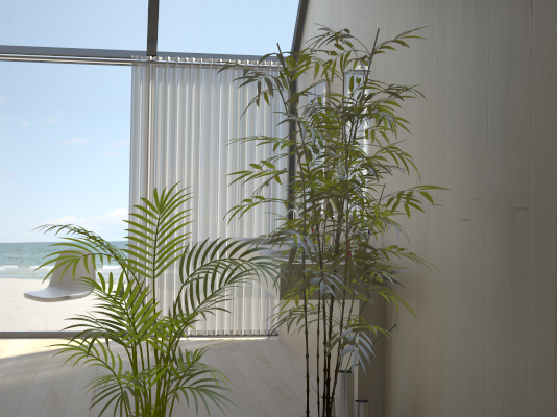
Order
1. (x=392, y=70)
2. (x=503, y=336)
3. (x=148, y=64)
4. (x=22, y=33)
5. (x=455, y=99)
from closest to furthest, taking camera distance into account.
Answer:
(x=503, y=336)
(x=455, y=99)
(x=392, y=70)
(x=148, y=64)
(x=22, y=33)

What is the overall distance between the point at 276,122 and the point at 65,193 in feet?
35.0

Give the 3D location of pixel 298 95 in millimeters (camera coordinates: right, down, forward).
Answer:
(69, -385, 3130)

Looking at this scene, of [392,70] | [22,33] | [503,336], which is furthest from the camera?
[22,33]

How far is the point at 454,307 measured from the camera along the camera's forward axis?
3623mm

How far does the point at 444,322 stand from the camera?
373 centimetres

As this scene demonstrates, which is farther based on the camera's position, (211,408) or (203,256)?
(211,408)

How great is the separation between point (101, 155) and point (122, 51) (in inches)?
405

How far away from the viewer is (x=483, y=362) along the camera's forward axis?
10.9 ft

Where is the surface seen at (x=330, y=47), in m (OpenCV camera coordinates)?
(0.33, -1.04, 5.92)

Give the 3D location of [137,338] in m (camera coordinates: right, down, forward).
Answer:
(-0.48, 0.44, 3.14)

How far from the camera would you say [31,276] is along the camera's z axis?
662 inches

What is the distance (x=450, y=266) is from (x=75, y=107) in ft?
46.2

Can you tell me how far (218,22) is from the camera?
17.1 meters

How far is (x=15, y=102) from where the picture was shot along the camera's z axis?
16.6 m

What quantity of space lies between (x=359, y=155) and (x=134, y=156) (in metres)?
3.88

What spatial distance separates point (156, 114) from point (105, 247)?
3.77 meters

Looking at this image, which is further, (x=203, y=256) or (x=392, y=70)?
(x=392, y=70)

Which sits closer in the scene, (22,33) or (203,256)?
(203,256)

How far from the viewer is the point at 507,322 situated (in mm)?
3118

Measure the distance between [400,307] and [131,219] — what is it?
3.03 meters

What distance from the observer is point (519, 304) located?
3.02 metres

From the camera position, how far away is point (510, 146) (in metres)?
3.10
